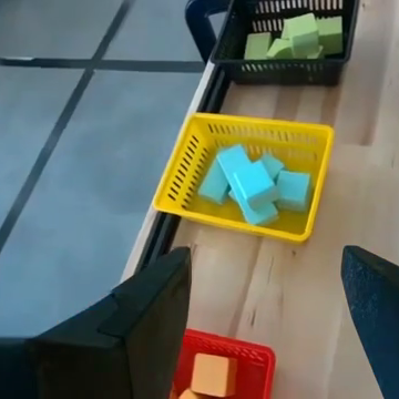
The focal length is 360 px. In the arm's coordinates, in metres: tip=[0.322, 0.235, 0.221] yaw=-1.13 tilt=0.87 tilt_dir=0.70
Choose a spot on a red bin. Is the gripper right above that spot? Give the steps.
Red bin: at (236, 360)
Where the gripper would land: (329, 345)
Gap right in the picture ~ -0.081 m
Gap up in the picture ~ -0.012 m
Picture right, in the arm's axes = (cos(yaw), sin(yaw)) = (cos(-1.13), sin(-1.13)) = (0.427, -0.904)
Picture up, in the arm's axes = (-sin(yaw), cos(yaw)) = (0.904, 0.427)
Move = gap right * picture right + gap up * picture up = -0.081 * (0.427, -0.904) + (-0.012) * (0.904, 0.427) = (-0.045, 0.068) m
New position = tip + move = (0.322, 0.235) + (-0.045, 0.068) = (0.277, 0.303) m
Length of the move = sqrt((-0.045)**2 + 0.068**2) = 0.082 m
Lined up (within 0.02 m)? 0.082 >= 0.02, so no
